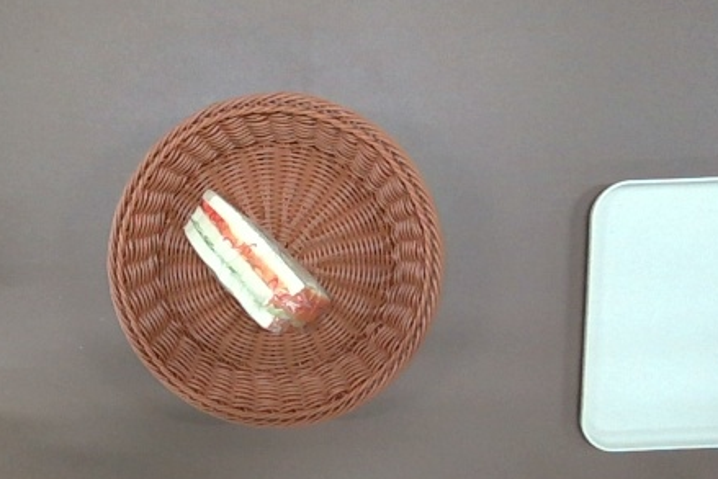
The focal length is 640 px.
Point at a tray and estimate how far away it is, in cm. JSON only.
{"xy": [687, 308], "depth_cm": 60.7}
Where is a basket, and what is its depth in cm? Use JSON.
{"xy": [295, 161], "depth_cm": 57.8}
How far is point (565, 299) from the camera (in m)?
0.61
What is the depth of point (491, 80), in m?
0.58
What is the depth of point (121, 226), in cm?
54.9
